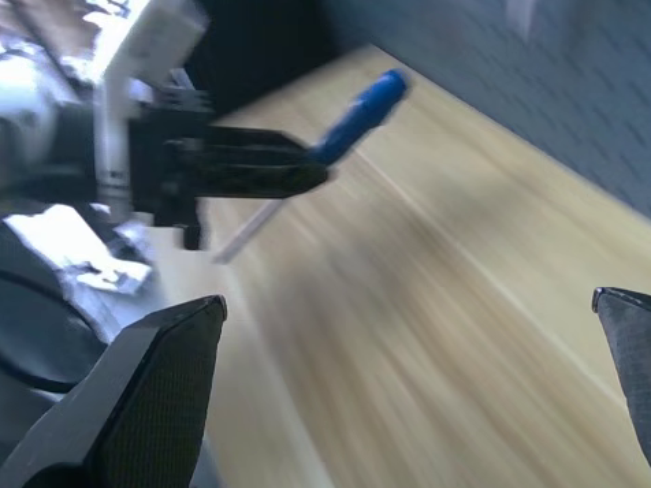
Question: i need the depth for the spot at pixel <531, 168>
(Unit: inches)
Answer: 15.2

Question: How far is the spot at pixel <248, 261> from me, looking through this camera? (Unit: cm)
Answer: 39.4

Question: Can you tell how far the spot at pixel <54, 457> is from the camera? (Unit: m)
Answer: 0.061

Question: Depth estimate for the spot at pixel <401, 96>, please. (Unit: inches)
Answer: 11.6

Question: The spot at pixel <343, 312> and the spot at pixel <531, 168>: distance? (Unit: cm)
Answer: 17.6

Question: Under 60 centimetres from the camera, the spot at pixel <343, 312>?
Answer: yes

